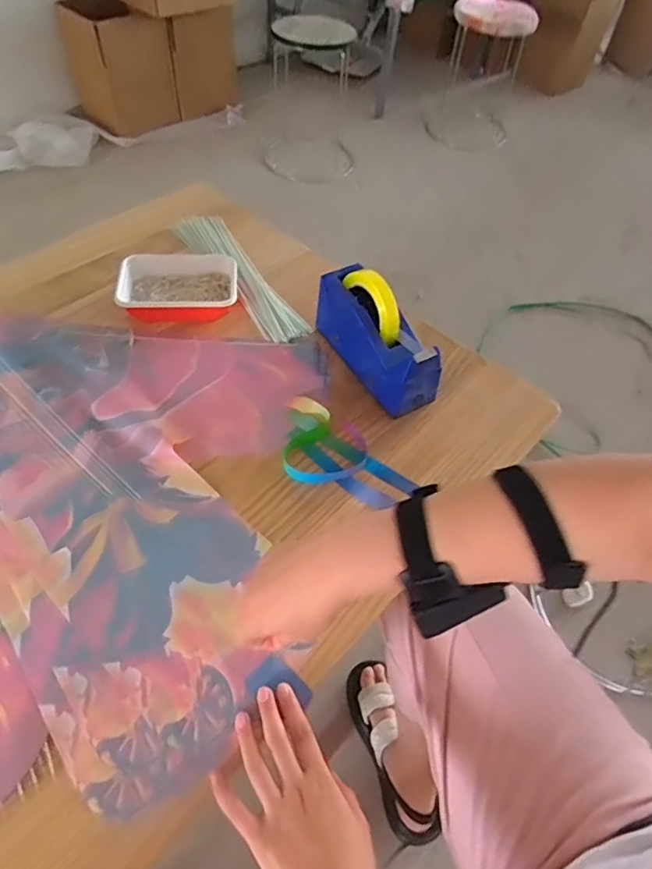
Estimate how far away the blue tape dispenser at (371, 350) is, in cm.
70.8
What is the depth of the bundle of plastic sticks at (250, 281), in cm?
85.3
